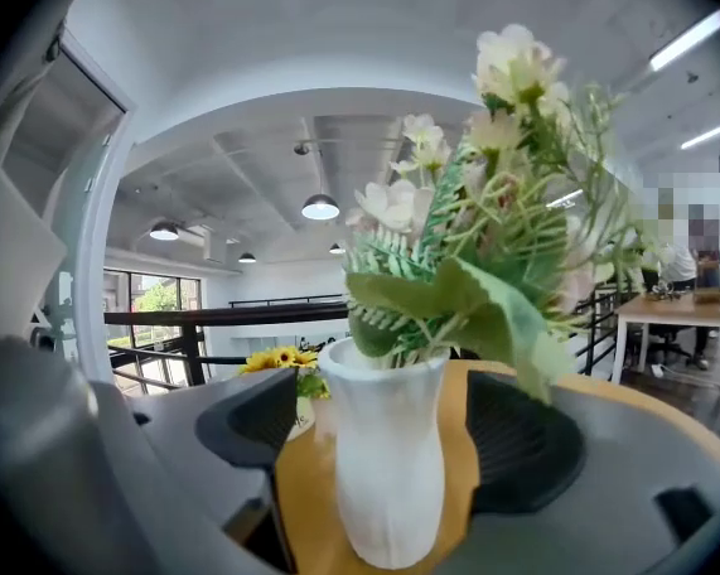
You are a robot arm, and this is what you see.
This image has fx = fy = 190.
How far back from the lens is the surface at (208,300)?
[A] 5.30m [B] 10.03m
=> A
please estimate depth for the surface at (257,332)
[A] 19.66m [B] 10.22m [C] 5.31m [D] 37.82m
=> C
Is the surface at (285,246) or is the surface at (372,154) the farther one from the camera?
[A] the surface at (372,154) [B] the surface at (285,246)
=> B
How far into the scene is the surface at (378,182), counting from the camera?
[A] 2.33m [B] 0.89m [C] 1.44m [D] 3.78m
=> D
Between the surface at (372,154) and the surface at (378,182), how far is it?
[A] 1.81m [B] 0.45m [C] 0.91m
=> C
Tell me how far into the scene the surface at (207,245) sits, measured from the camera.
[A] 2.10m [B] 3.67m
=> B
